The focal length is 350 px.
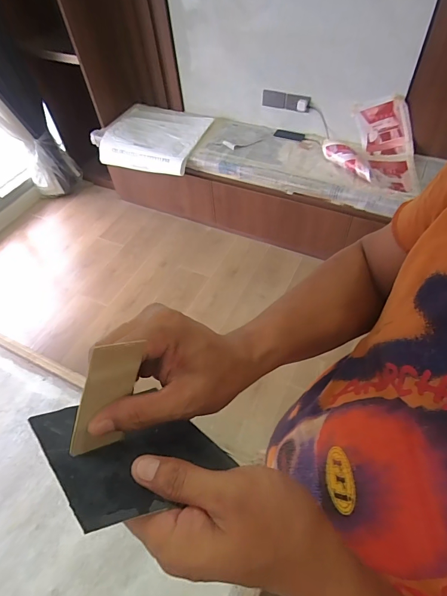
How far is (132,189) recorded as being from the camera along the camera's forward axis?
219.5 centimetres

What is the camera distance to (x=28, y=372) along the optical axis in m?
1.269

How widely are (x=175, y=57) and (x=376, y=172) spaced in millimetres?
1746

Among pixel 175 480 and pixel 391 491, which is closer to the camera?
pixel 175 480

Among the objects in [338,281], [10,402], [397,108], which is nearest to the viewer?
[338,281]

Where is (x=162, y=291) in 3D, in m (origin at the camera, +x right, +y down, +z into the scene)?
(-0.330, -0.034, 1.894)

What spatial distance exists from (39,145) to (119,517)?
266.2 centimetres

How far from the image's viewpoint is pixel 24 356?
1273 mm

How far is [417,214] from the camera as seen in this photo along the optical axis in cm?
31.0

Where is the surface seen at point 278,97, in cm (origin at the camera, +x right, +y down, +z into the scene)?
(27.5, -99.9, 174.5)

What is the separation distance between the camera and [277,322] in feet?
1.091

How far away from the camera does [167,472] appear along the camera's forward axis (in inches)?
8.27

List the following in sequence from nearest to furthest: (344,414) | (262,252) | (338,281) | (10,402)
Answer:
(344,414) → (338,281) → (10,402) → (262,252)

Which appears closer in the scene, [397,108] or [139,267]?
[397,108]

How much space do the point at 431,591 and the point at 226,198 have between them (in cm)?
182.1

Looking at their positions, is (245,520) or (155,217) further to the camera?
(155,217)

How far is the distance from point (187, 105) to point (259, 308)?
1.536 m

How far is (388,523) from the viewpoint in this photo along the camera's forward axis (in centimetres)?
26.8

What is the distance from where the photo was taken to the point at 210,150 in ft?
5.960

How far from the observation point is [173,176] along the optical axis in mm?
1896

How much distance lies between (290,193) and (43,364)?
1271 millimetres

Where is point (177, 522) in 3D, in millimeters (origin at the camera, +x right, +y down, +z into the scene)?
(-26, 125, 195)

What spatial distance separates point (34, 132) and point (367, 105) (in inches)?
79.73
